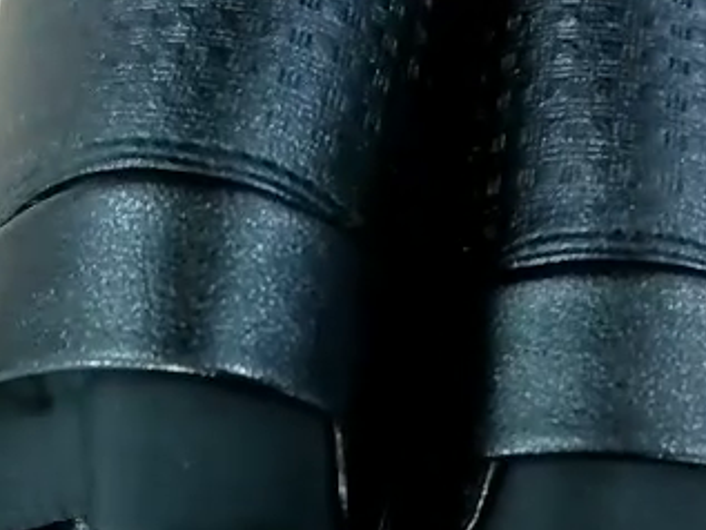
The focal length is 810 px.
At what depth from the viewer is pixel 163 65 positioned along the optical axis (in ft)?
0.343

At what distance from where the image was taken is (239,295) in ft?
0.314

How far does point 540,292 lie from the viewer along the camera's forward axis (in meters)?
0.101

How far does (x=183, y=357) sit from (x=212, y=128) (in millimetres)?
30

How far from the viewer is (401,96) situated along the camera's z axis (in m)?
0.113

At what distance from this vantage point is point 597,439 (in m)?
0.090

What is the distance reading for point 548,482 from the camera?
0.297ft

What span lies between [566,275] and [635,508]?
0.100 ft

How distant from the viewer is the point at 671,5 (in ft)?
0.341

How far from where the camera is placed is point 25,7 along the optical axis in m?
0.119

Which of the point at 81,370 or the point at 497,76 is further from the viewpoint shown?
the point at 497,76

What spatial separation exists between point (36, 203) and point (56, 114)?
0.043 ft

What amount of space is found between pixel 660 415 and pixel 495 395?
2.1cm

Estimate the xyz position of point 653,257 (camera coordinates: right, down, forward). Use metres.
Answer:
(0.038, -0.002, 0.098)

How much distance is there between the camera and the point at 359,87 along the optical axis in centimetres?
10.9

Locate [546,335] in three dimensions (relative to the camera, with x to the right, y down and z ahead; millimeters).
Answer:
(24, 8, 98)

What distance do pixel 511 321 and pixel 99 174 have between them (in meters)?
0.056

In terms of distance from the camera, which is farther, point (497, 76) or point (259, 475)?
point (497, 76)

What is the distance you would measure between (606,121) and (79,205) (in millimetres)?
70

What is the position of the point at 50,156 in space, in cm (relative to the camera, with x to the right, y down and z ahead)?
(-4.1, -1.6, 10.6)
